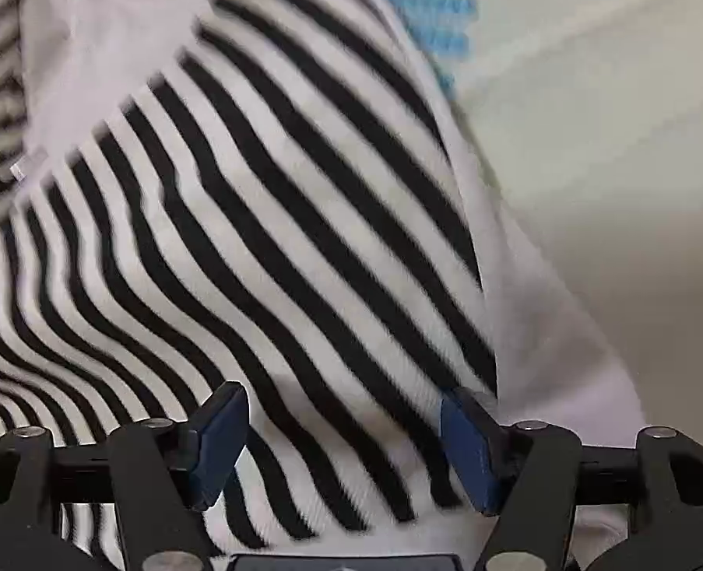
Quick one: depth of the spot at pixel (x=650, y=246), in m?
From the viewpoint of this photo, the spot at pixel (x=650, y=246) is 0.166 m away.
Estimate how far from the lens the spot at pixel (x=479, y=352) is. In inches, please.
The camera sees the spot at pixel (x=479, y=352) at a depth of 6.7 in.
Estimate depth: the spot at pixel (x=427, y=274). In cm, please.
In this image, the depth of the spot at pixel (x=427, y=274) is roughly 17.7 cm.
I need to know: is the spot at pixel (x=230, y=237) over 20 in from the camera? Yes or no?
no
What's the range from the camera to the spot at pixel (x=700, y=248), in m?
In this image, the depth of the spot at pixel (x=700, y=248) is roughly 0.161 m.
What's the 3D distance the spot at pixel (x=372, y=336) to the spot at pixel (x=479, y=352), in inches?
The spot at pixel (x=479, y=352) lies at a distance from the spot at pixel (x=372, y=336) of about 1.3 in.
